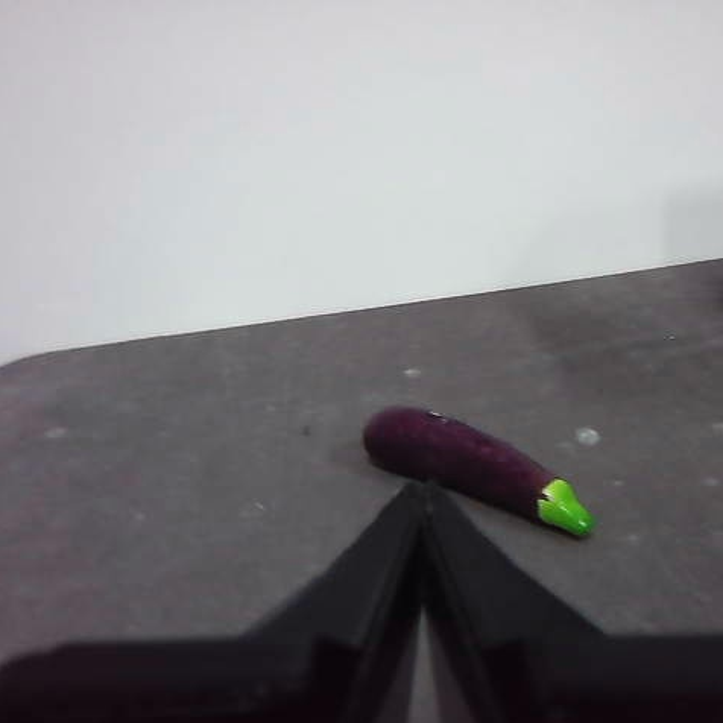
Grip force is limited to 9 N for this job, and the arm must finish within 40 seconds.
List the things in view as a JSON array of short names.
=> ["purple eggplant", "dark grey surface", "white background", "black gripper"]
The purple eggplant seen at 462,457 — how far ahead of the fingertips along the approach axis? Use a full sentence.
=> Projected onto the approach axis, the distance from the fingertips to the purple eggplant seen at 462,457 comes to 26.8 centimetres.
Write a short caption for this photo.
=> Toy-like eggplant in front of a black gripper
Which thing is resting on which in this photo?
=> The eggplant is on the dark grey surface
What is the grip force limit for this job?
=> The grip force limit is 9 N.
